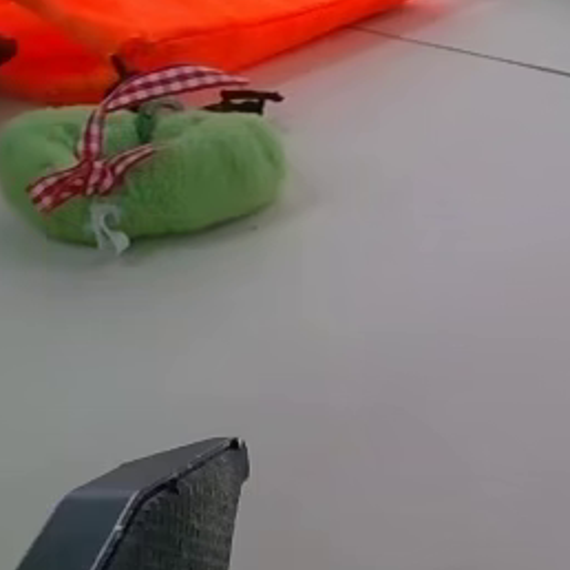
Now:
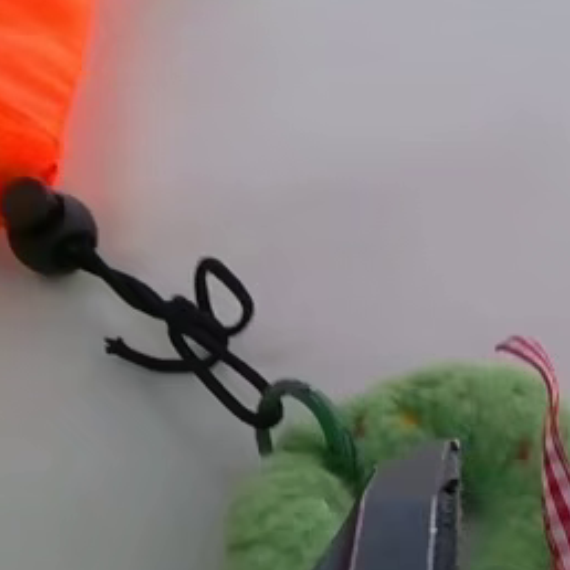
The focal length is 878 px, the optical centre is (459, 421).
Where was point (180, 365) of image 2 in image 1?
hidden
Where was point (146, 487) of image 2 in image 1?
hidden
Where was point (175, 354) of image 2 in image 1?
hidden
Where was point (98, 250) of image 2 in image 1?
moved
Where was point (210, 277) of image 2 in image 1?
moved
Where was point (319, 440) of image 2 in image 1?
moved
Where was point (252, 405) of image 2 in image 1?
moved
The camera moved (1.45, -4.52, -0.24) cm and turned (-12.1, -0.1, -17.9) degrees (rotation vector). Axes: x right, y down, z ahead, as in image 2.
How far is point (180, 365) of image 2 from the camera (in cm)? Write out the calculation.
Same point in image 1: hidden, so can't triangulate
Depth: about 16.5 cm
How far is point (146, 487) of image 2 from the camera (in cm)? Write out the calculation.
Same point in image 1: hidden, so can't triangulate
Depth: about 15.0 cm
